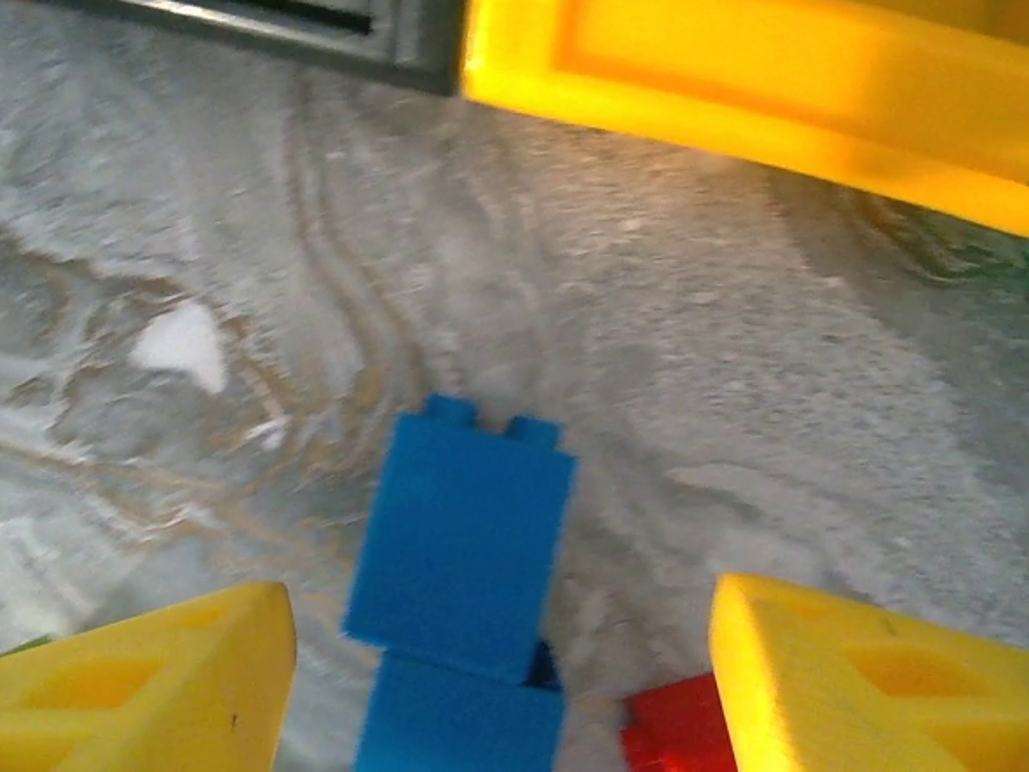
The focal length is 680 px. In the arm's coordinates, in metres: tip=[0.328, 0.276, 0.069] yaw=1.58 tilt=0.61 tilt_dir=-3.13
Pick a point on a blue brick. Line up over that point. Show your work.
Blue brick: at (449, 593)
Going straight down, the gripper lands at: (503, 589)
Gap right in the picture ≈ -0.009 m
Gap up in the picture ≈ -0.001 m
Picture right, in the arm's axes = (cos(yaw), sin(yaw)) = (cos(1.58), sin(1.58)) = (-0.009, 1.000)
Picture up, in the arm's axes = (-sin(yaw), cos(yaw)) = (-1.000, -0.009)
Move = gap right · picture right + gap up · picture up = -0.009 · (-0.009, 1.000) + (-0.001) · (-1.000, -0.009) = (0.001, -0.009) m
Goal = tip + move = (0.328, 0.276) + (0.001, -0.009) = (0.329, 0.267) m
Length of the move = √(0.001² + (-0.009)²) = 0.009 m
Lined up already (within 0.02 m)? 0.009 < 0.02, so yes
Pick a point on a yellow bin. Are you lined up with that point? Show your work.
Yellow bin: at (879, 65)
Going straight down, the gripper lands at: (503, 589)
Gap right in the picture ≈ 0.065 m
Gap up in the picture ≈ 0.084 m
Picture right, in the arm's axes = (cos(yaw), sin(yaw)) = (cos(1.58), sin(1.58)) = (-0.009, 1.000)
Picture up, in the arm's axes = (-sin(yaw), cos(yaw)) = (-1.000, -0.009)
Move = gap right · picture right + gap up · picture up = 0.065 · (-0.009, 1.000) + 0.084 · (-1.000, -0.009) = (-0.085, 0.064) m
Goal = tip + move = (0.328, 0.276) + (-0.085, 0.064) = (0.243, 0.340) m
Length of the move = √((-0.085)² + 0.064²) = 0.106 m
Lined up (within 0.02 m)? 0.106 ≥ 0.02, so no
